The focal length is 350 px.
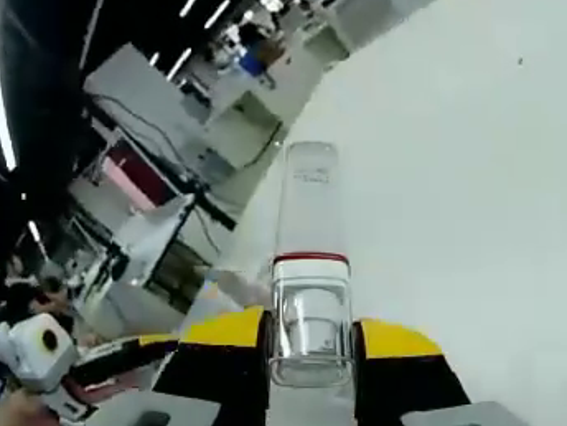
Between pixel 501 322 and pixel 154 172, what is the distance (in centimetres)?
78.7

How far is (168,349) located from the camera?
0.36m

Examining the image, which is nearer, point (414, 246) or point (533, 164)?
point (533, 164)

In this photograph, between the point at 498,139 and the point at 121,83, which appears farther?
the point at 121,83

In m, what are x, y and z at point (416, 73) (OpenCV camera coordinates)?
(0.267, -0.276, 0.622)

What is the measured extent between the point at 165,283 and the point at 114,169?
1140 millimetres

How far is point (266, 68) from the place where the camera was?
2949mm

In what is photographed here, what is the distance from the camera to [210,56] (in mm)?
5179

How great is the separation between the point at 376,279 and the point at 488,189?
0.16 metres

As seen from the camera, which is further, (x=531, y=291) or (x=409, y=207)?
(x=409, y=207)

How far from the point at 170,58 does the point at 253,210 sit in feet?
17.12

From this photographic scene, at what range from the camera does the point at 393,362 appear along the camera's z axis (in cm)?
8.4

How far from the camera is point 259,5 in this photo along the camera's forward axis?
185.65 inches

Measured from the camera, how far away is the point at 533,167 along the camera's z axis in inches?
11.31

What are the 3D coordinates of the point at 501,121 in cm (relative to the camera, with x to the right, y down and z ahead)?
(27.1, -10.6, 35.9)

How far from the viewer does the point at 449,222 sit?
34.9cm

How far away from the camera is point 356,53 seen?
1053 mm

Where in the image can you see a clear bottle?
(309, 240)

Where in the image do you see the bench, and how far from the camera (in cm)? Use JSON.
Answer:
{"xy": [561, 156], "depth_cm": 26.1}
